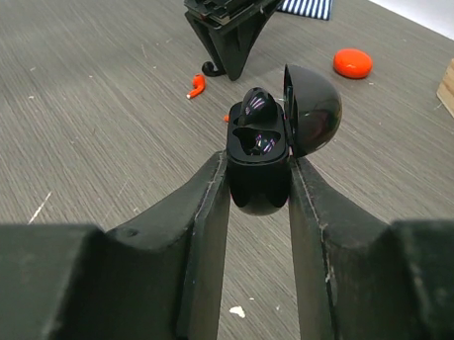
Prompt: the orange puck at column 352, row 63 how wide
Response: 0.048 m

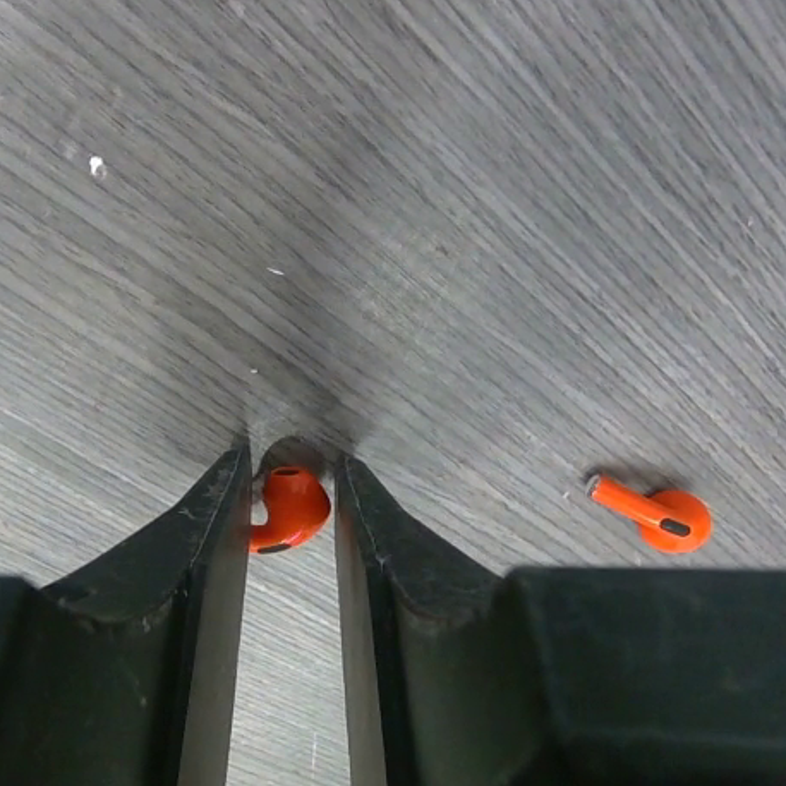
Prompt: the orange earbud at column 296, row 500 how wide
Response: 0.013 m

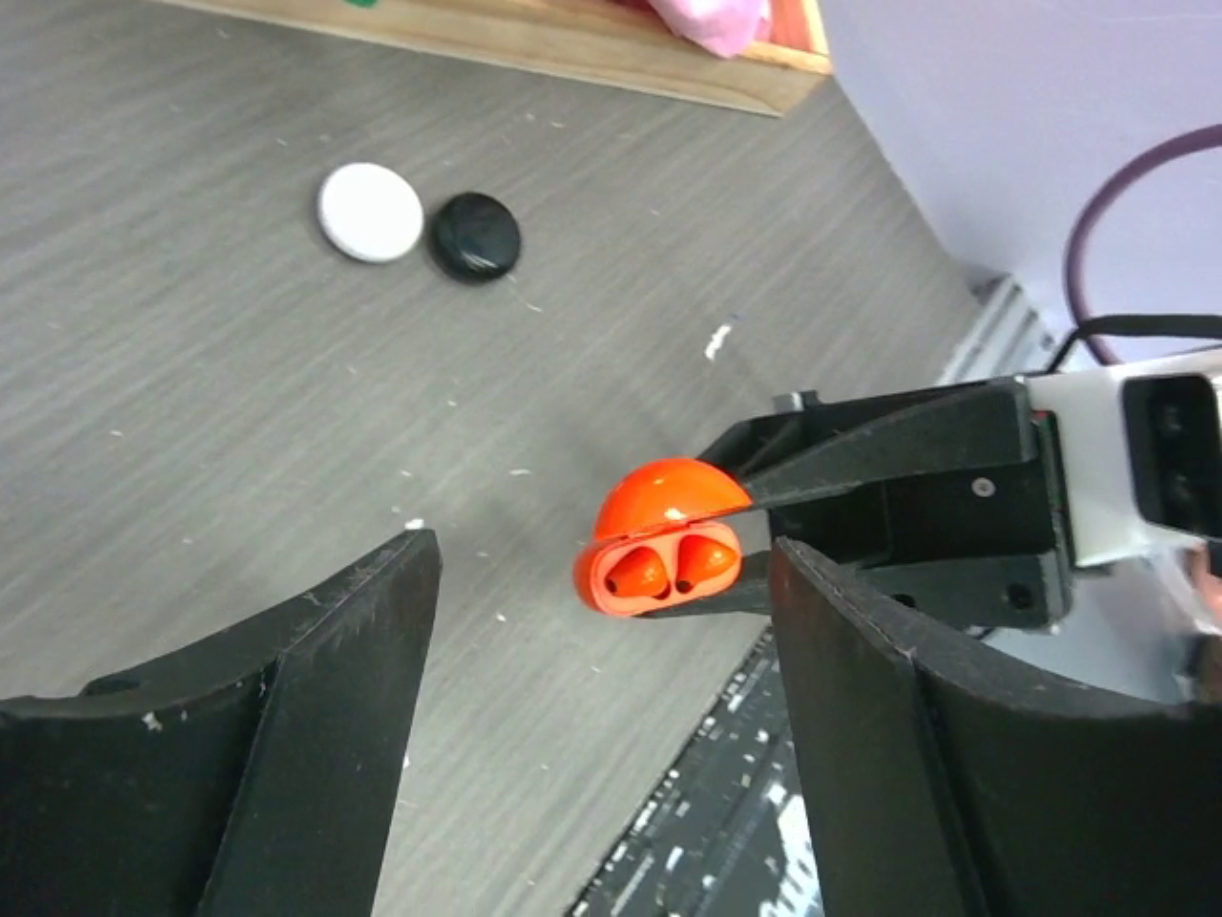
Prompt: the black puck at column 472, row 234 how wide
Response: 0.048 m

